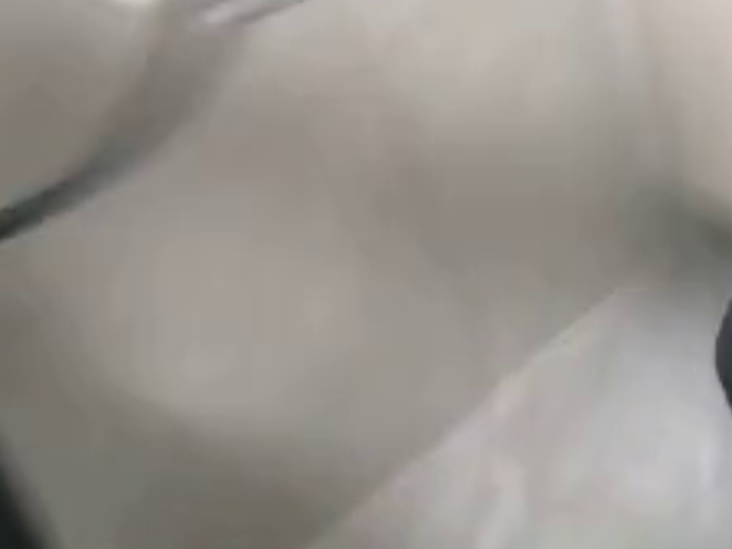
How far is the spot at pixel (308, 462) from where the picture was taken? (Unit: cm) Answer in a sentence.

That's 94.1 centimetres.

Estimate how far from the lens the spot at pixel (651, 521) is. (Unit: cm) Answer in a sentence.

The spot at pixel (651, 521) sits about 88.4 centimetres away.

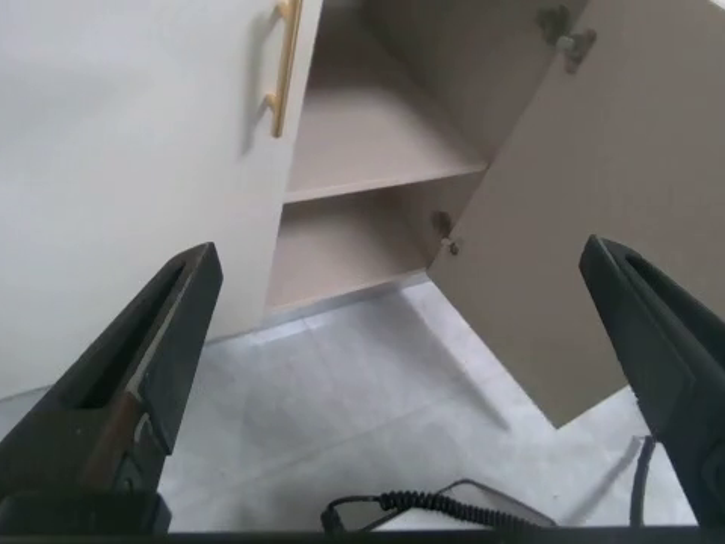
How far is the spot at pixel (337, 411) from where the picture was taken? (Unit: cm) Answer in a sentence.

That's 93.7 centimetres.

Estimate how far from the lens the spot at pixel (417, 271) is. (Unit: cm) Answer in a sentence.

The spot at pixel (417, 271) sits about 100.5 centimetres away.

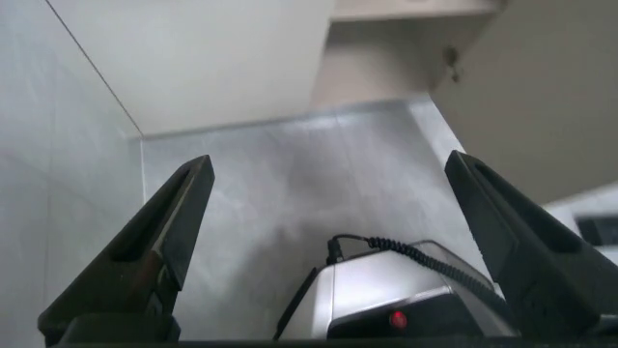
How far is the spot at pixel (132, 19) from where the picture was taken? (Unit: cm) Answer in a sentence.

That's 48.6 centimetres.

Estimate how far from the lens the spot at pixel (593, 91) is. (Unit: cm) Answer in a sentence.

The spot at pixel (593, 91) sits about 52.2 centimetres away.

